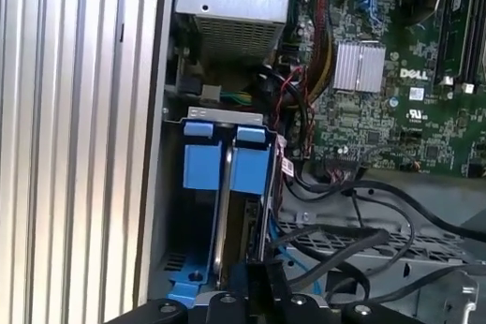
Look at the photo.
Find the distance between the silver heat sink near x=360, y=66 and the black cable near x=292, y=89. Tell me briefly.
Approximately 11cm.

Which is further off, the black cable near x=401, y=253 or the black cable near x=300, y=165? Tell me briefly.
That's the black cable near x=300, y=165.

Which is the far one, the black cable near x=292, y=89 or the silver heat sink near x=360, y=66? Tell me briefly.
The silver heat sink.

